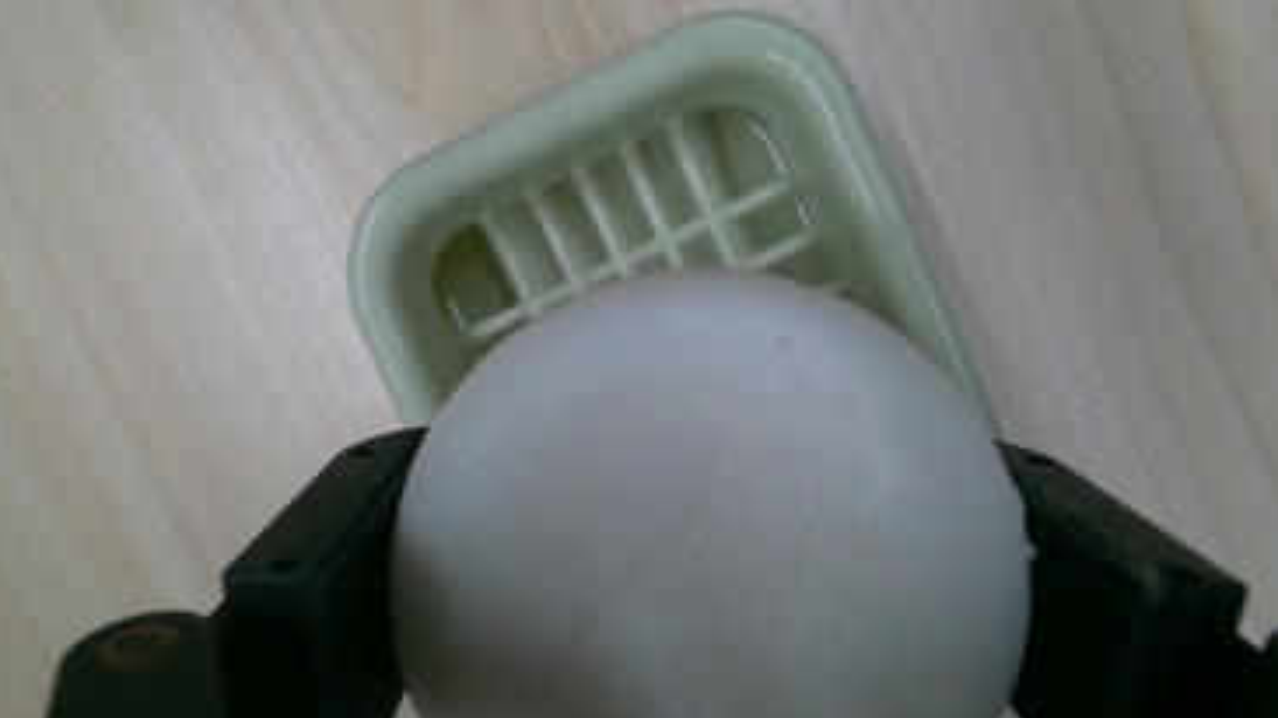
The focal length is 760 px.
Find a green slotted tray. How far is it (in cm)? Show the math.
Pixel: (397, 246)
Endpoints: (367, 213), (913, 226)
Apparent size = sqrt((913 - 367)**2 + (226 - 213)**2) = 546 px
Real size ~ 8.1 cm
Depth = focal length * real size / apparent size = 760 * 8.1 / 546 = 11.3 cm
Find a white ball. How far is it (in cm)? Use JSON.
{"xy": [712, 562], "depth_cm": 6.8}
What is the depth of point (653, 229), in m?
0.13
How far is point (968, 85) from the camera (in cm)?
13.7
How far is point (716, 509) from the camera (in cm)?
6.8
